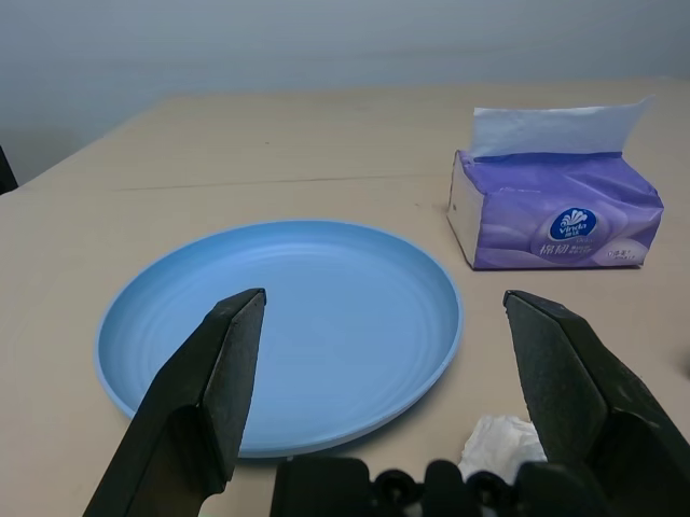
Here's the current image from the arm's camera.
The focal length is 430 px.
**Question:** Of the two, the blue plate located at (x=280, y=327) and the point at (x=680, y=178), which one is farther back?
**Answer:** point at (x=680, y=178)

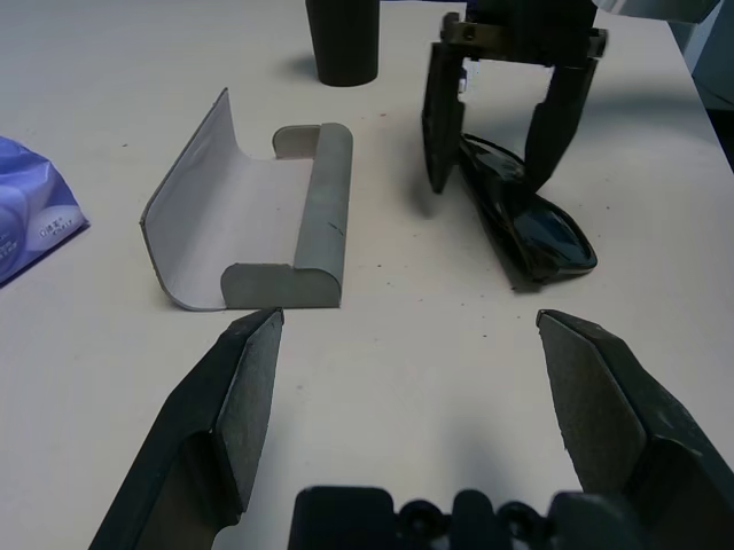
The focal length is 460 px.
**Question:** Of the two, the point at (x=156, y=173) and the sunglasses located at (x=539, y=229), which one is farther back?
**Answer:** point at (x=156, y=173)

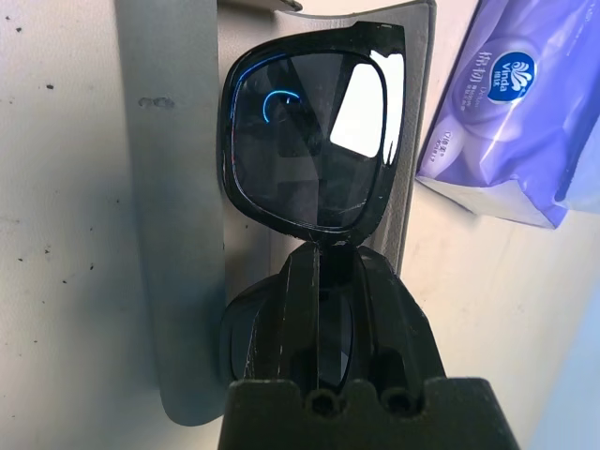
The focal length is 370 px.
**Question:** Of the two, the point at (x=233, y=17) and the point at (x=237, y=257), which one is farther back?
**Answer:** point at (x=237, y=257)

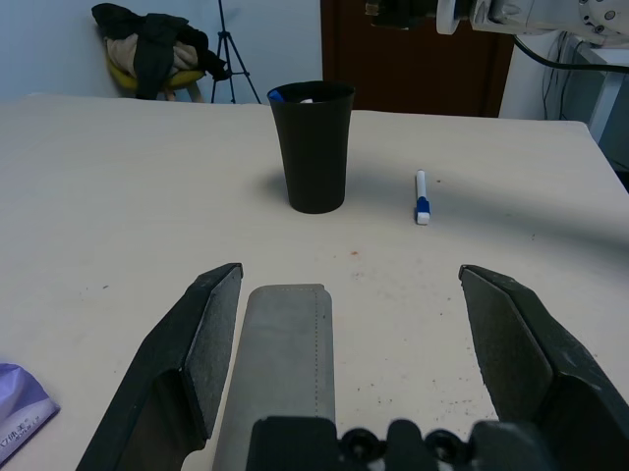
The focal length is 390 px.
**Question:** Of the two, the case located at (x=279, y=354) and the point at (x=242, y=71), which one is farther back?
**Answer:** point at (x=242, y=71)

